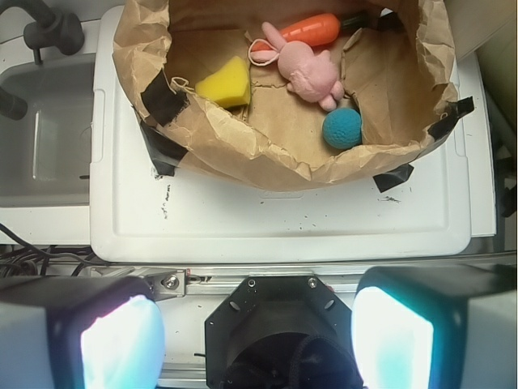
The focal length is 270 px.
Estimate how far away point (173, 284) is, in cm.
26.3
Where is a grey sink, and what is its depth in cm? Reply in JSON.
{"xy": [44, 138], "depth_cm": 31.8}
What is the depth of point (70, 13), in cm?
27.8
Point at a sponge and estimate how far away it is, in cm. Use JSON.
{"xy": [224, 83], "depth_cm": 24.8}
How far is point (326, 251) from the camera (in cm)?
26.7
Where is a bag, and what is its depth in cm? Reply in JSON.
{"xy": [267, 158], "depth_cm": 15.7}
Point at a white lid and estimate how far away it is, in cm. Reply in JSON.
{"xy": [275, 223], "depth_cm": 27.0}
